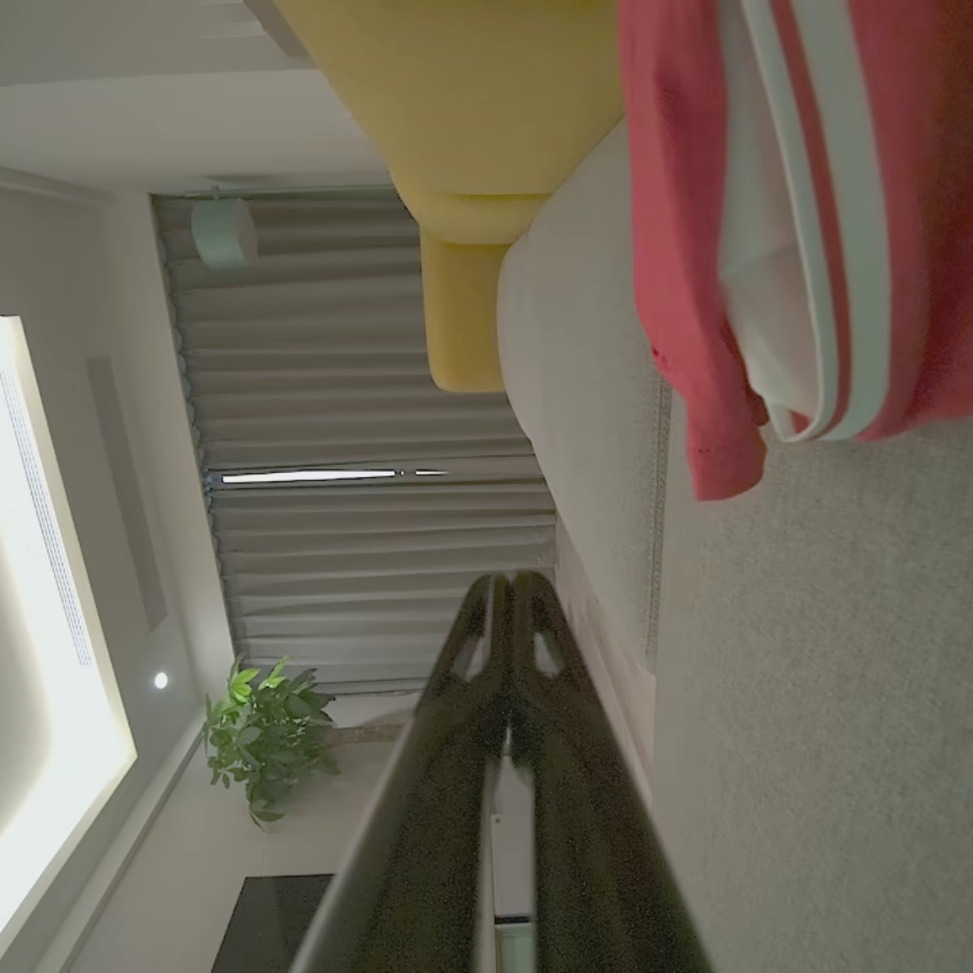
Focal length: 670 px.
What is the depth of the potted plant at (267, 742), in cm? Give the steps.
True size ≈ 62.1 cm
Endpoints: (206, 747), (328, 738)
Apparent size = √((328 − 206)² + (747 − 738)²) = 122 px
Distance = focal length × true size / apparent size = 670 × 62.1 / 122 = 341.0 cm
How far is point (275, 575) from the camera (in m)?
4.027
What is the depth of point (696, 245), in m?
0.153
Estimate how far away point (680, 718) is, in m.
0.362
